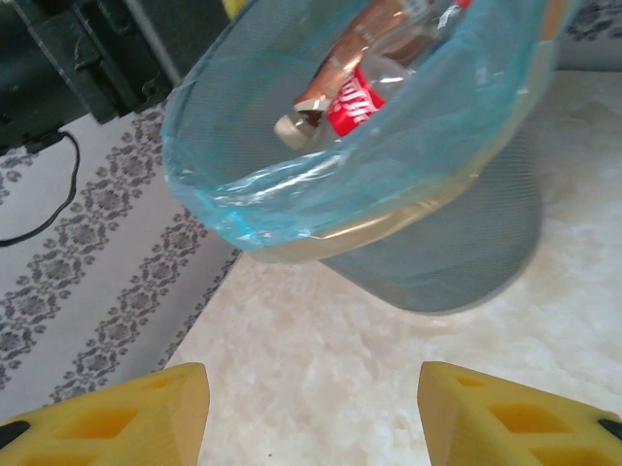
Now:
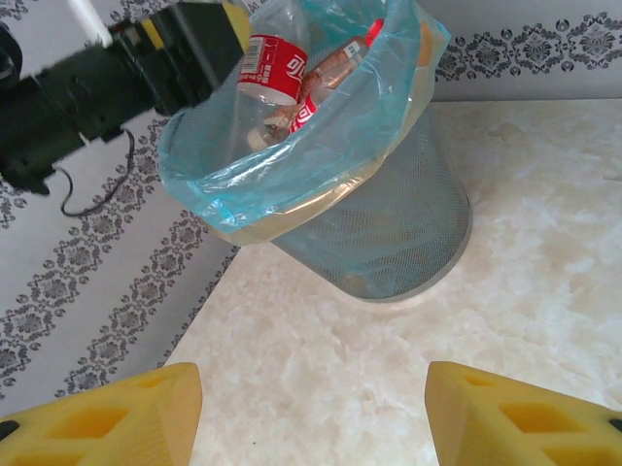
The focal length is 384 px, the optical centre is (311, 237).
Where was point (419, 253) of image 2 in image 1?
[479, 271]
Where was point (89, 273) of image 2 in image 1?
[96, 253]
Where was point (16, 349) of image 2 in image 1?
[19, 332]
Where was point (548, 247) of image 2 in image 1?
out of view
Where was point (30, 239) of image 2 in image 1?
[28, 216]
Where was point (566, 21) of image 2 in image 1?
out of view
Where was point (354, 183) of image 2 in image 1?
[423, 209]
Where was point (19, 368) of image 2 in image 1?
[24, 351]
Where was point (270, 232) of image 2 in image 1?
[302, 256]
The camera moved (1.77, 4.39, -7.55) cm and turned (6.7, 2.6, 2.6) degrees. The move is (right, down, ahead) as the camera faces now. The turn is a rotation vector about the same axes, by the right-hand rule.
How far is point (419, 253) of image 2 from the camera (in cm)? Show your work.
In image 1: (479, 271)
Lens distortion: small
Without the rotation = (479, 271) rotated by (-6.7, -2.6, -2.6) degrees = (463, 309)
Disparity in y = 309 − 253 = 56 px
Pixels from centre = 309 − 237 = 72 px
Depth = (focal length × move down − pixels from centre × move ahead) / disparity = (384 × 4.39 − 72 × (-7.55)) / 56 = (1685.76 − (-543.6)) / 56 = 2229.36 / 56 = 39.8 cm
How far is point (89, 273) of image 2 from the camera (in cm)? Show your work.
In image 1: (96, 253)
Lens distortion: small
Without the rotation = (96, 253) rotated by (-6.7, -2.6, -2.6) degrees = (71, 310)
Disparity in y = 310 − 273 = 37 px
Pixels from centre = 310 − 237 = 73 px
Depth = (focal length × move down − pixels from centre × move ahead) / disparity = (384 × 4.39 − 73 × (-7.55)) / 37 = (1685.76 − (-551.15)) / 37 = 2236.91 / 37 = 60.5 cm
